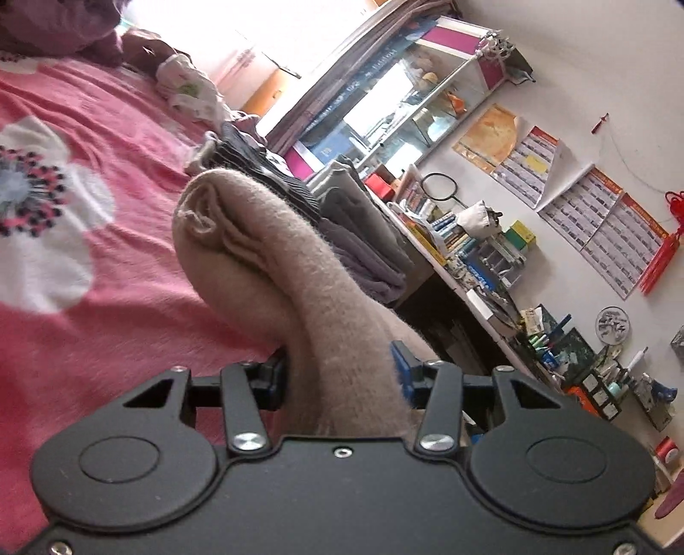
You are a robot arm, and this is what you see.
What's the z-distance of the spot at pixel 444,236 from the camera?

Approximately 5.2 feet.

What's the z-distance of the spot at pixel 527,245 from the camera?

Approximately 4.5 feet.

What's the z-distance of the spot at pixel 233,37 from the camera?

Approximately 8.0 feet.

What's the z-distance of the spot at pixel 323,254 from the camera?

Approximately 0.4 feet.

